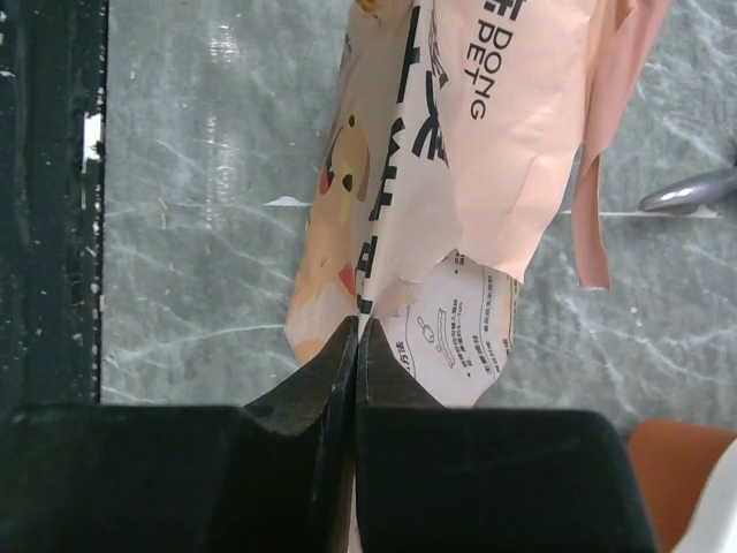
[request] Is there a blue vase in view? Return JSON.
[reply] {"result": false}
[request] Find the bag and give the pixel. Return JSON.
[reply] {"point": [472, 151]}
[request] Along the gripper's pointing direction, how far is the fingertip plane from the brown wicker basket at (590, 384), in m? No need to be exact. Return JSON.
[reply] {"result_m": null}
